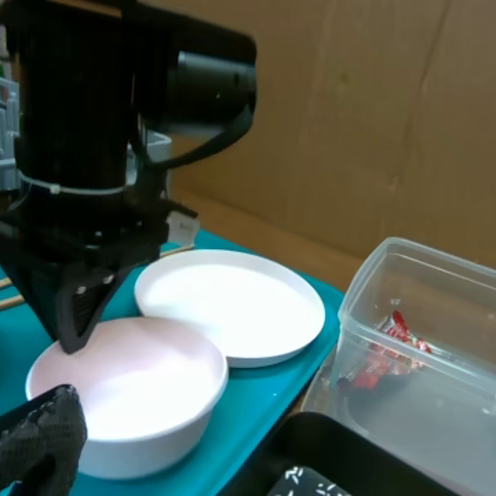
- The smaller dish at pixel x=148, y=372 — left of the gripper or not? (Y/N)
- Y
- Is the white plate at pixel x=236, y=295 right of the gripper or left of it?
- left
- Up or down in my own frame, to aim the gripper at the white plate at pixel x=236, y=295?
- down
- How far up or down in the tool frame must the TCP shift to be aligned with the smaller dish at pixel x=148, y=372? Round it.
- down: 0.15 meters
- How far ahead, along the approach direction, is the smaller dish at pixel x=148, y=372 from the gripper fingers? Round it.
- approx. 0.18 meters
